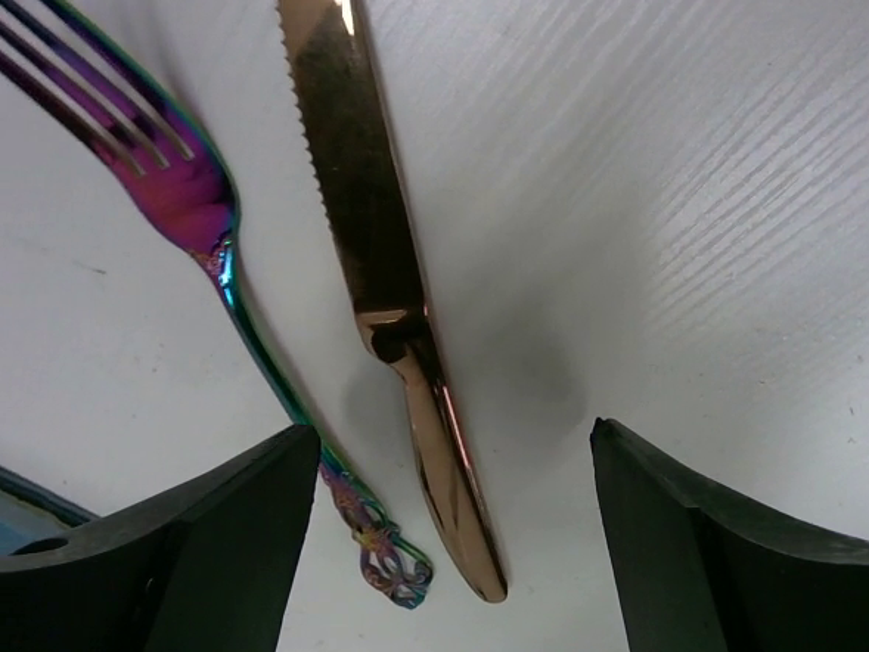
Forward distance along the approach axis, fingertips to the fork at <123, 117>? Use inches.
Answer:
1.8in.
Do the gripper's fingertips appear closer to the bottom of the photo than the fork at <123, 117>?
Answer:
Yes.
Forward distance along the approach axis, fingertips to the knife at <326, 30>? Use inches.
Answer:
2.0in.
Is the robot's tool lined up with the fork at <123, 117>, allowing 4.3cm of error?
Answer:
No.
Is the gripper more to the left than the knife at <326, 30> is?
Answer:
No.
